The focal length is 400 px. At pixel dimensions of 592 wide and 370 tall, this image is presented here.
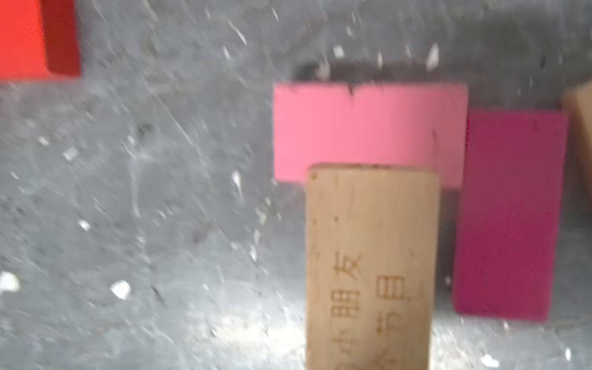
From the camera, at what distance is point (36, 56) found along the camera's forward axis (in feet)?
0.51

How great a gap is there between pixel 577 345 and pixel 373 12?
0.13m

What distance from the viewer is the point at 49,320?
184 mm

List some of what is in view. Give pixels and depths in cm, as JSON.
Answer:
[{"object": "tan wooden block", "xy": [367, 345], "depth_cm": 7.4}, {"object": "magenta block", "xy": [509, 216], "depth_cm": 11.3}, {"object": "light pink block", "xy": [367, 131], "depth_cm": 12.4}]

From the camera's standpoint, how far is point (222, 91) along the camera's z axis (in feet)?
0.50

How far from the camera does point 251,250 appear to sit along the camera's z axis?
0.15 metres

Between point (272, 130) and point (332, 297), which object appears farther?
point (272, 130)

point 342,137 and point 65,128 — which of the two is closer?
point 342,137

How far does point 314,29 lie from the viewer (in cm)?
14.1

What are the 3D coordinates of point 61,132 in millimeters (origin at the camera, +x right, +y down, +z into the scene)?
(-86, -18, 173)

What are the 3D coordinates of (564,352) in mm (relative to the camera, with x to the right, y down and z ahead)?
(94, 55, 124)

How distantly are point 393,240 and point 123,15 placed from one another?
13.5 cm

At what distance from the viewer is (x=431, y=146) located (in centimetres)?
11.8

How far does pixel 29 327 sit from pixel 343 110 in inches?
6.23

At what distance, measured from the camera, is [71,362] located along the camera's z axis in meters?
0.18

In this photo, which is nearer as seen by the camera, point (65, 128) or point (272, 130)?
point (272, 130)

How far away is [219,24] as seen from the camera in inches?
5.93

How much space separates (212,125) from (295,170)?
0.04m
